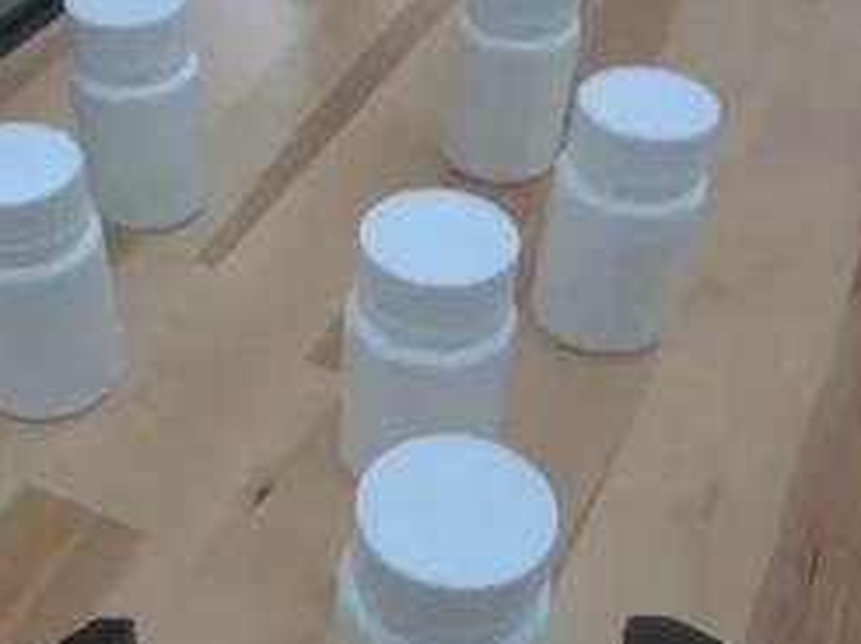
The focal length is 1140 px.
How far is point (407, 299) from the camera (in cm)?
24.6
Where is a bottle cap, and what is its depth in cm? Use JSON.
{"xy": [124, 15], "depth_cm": 32.3}
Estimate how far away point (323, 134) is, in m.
0.406
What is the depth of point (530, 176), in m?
0.386
